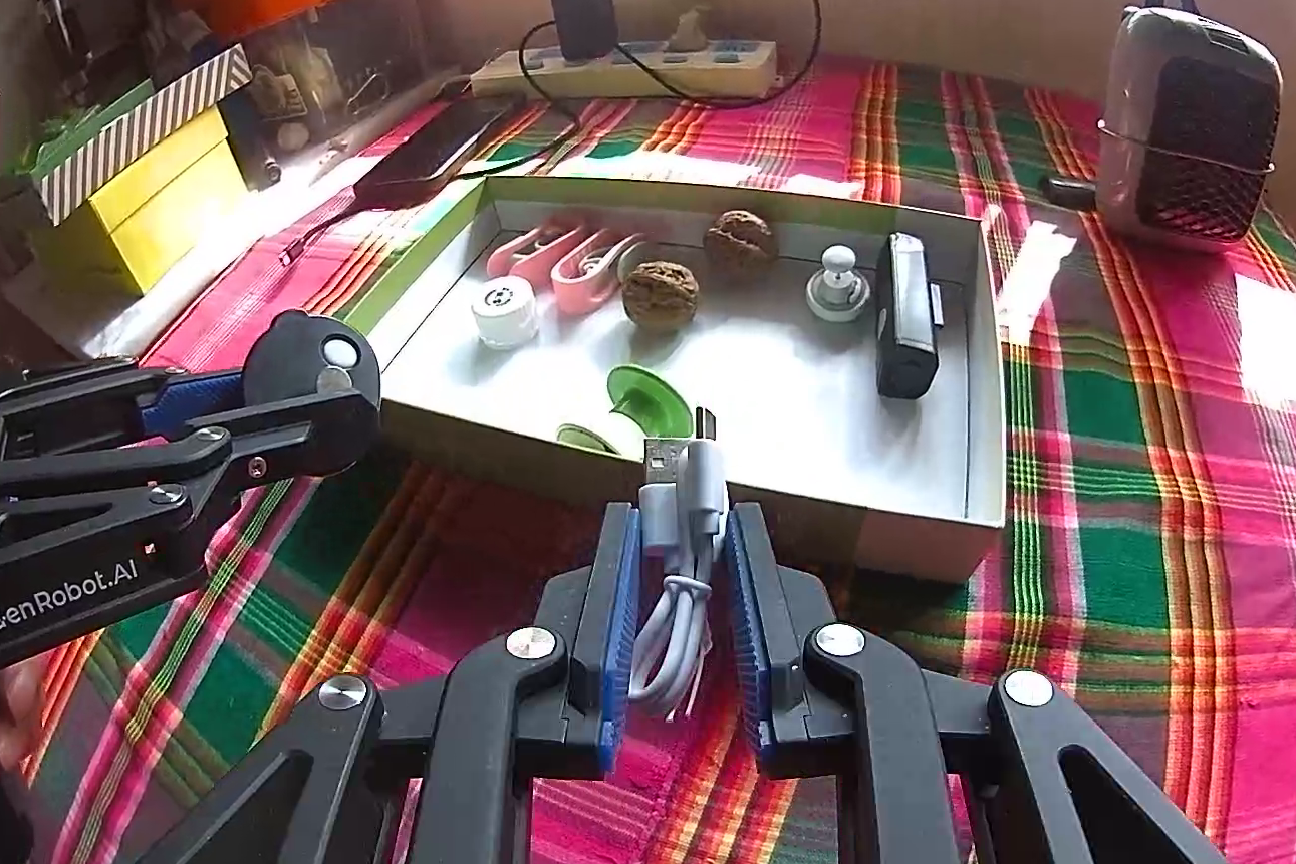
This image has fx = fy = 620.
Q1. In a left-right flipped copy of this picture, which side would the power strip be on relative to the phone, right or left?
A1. left

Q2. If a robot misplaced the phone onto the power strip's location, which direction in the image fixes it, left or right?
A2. left

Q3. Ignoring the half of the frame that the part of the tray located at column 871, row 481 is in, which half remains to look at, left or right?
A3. left

